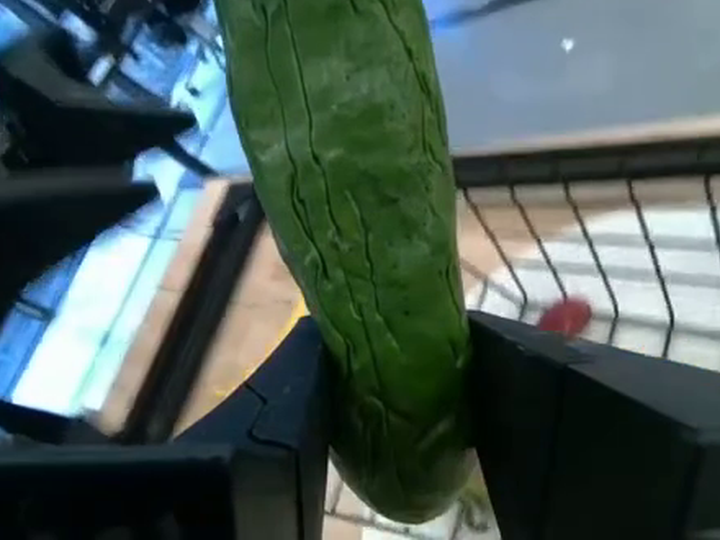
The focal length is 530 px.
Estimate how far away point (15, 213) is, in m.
0.162
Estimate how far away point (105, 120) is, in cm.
20.3
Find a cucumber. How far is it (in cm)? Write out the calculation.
Location: (336, 100)
Edges: (278, 243), (454, 209)
Span in pixels = sqrt((454 - 278)^2 + (243 - 209)^2) = 179 px
Physical span: about 2.8 cm
Distance from the camera = focal length * physical span / span in pixels = 530 * 2.8 / 179 = 8.3 cm
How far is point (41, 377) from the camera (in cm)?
307.8
